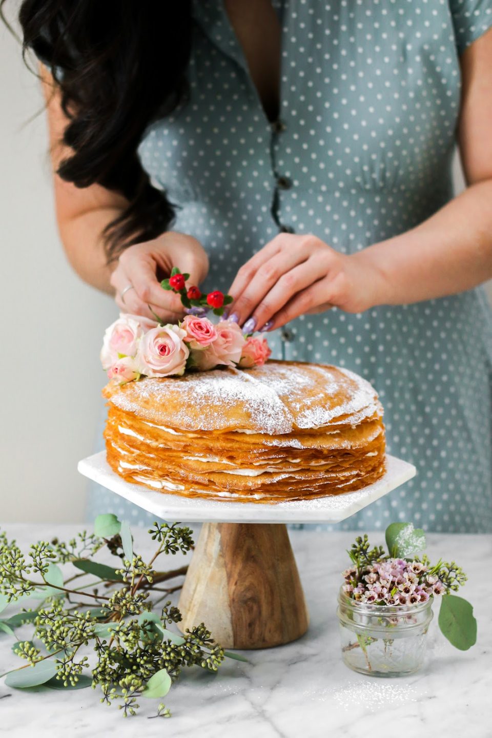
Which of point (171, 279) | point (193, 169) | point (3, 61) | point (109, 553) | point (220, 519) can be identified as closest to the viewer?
point (220, 519)

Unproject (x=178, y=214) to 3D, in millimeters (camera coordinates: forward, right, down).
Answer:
(1382, -124, -282)

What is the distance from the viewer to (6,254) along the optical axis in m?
1.79

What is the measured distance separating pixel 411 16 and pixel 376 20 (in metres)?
0.06

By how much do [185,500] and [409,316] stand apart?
76cm

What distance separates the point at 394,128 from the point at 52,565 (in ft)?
2.80

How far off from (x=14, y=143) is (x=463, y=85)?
103 cm

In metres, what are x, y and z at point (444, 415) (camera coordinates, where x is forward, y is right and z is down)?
(1.34, 0.35, 0.08)

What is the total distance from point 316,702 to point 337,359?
0.72 metres

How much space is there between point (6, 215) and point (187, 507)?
1303 mm

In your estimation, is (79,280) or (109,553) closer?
(109,553)

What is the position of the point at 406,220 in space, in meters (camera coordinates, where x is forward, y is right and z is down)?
(1.33, 0.28, -0.26)

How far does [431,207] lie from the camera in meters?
1.36

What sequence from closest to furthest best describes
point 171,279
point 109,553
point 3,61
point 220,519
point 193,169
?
point 220,519, point 171,279, point 109,553, point 193,169, point 3,61

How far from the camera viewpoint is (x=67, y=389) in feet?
6.07

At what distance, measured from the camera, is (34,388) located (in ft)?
6.04

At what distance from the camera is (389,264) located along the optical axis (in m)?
1.09

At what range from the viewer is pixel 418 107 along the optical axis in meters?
1.24

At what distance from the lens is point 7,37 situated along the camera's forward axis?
1716 millimetres

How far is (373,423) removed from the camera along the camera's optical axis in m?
0.81

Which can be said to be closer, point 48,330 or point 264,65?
point 264,65

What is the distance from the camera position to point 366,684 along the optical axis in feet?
2.34
